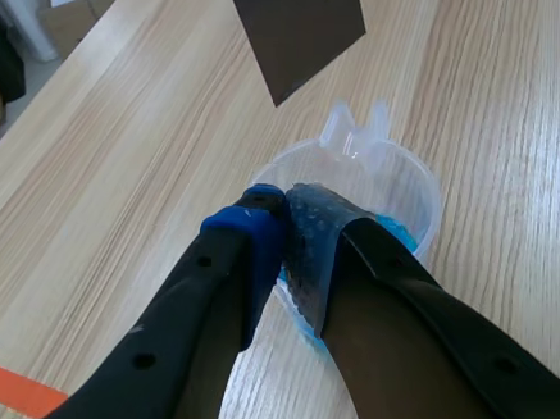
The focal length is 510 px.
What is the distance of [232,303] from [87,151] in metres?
0.41

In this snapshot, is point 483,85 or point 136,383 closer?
point 136,383

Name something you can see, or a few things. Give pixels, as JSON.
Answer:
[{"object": "clear plastic beaker", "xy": [392, 172]}]

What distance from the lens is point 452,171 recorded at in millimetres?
349

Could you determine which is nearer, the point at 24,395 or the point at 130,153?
the point at 24,395

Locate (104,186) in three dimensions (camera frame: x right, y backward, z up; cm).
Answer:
(-15.0, -41.9, 2.0)

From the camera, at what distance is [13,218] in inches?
16.51

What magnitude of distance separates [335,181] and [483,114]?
158mm

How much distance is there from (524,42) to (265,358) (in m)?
0.32

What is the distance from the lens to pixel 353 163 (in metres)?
0.28

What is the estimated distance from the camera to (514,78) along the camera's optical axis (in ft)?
1.29

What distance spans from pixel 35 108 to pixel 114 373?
1.788 ft

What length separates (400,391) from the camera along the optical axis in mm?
84

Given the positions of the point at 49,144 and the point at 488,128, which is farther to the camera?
the point at 49,144

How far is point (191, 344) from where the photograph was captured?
0.07 m

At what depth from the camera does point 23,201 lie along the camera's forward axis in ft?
1.41

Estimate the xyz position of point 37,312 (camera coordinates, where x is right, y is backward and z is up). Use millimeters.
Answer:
(-174, -347, -74)

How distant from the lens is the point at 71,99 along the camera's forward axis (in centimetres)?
52.4
